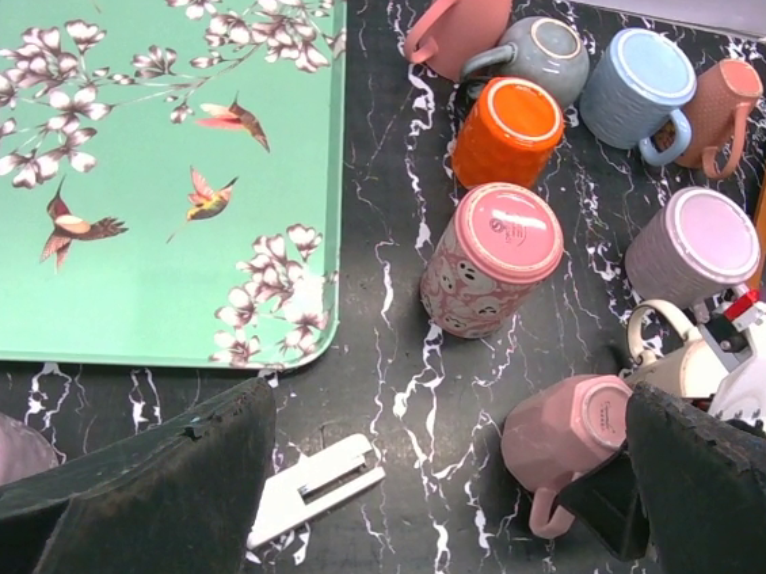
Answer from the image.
[request] Suppose the image is mirrored so that its top and bottom trade places. Is the pink patterned mug at [499, 250] then on the right or left side?
[reply] right
[request] After turning this image a quarter turn counterclockwise, is the cream mug at [686, 372] above or below the pink patterned mug at [499, 250]?
[reply] above
[request] To centre the cream mug at [686, 372] in the shot, which way should the camera pan, left or right?
[reply] right
[request] If a horizontal line swept down the image from its top edge, which would it touch first, the cream mug at [686, 372] or the pink patterned mug at [499, 250]?
[reply] the pink patterned mug
[request] With y measured downward from the top of the image, whose center has the lower y number, the cream mug at [686, 372] or the pink patterned mug at [499, 250]?
[reply] the pink patterned mug
